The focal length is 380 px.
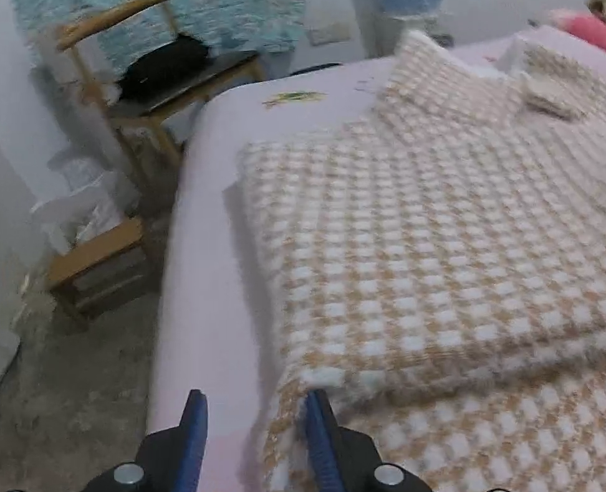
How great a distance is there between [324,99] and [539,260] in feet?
0.919

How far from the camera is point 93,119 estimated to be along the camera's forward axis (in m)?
1.255

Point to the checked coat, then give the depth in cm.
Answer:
(499, 291), 13.5 cm

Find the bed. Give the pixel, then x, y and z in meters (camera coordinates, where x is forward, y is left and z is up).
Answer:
(199, 328), at (0.180, 0.050, -0.040)

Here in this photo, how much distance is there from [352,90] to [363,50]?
4.450 ft

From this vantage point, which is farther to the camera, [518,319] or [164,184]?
[164,184]

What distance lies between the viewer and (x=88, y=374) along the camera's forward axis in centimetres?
75.9

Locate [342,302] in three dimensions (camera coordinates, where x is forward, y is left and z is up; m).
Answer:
(0.142, -0.015, -0.021)

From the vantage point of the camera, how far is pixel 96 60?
1176 mm

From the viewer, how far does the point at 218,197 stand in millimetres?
269

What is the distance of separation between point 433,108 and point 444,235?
0.436 feet

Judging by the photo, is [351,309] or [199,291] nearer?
[351,309]

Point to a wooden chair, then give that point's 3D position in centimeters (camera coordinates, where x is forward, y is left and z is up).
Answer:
[113,20], at (94.3, 54.3, 73.5)

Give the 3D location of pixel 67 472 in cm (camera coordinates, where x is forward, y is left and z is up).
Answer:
(57.1, 47.4, -45.0)

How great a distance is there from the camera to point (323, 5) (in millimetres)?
1376

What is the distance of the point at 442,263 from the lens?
0.501ft

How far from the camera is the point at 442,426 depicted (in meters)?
0.112

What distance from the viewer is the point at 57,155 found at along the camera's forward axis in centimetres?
124.0

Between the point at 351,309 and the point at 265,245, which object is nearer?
the point at 351,309

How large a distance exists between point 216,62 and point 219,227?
2.943 feet
